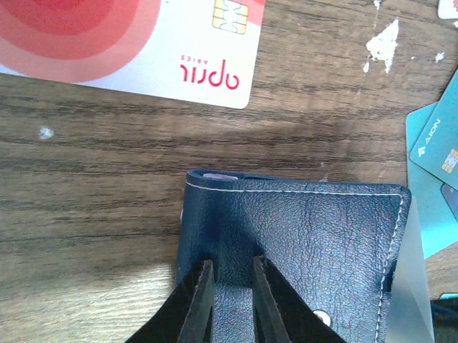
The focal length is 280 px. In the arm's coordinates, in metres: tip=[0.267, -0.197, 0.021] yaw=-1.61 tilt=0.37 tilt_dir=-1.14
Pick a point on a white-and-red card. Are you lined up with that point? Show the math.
White-and-red card: pixel (189, 50)
Going straight down, the gripper lands at: (233, 275)
Gap right in the image: about -0.009 m
Gap up in the image: about 0.073 m
Image right, in the arm's axes = (cos(yaw), sin(yaw)) = (cos(-1.61), sin(-1.61)) = (-0.039, -0.999)
Image up, in the arm's axes = (-sin(yaw), cos(yaw)) = (0.999, -0.039)
Move = gap right * image right + gap up * image up = -0.009 * (-0.039, -0.999) + 0.073 * (0.999, -0.039) = (0.073, 0.006) m
Goal = tip + move = (0.267, -0.197) + (0.073, 0.006) = (0.340, -0.191) m
Length of the move = sqrt(0.073^2 + 0.006^2) = 0.073 m
Lined up (within 0.02 m)? 0.073 >= 0.02, so no
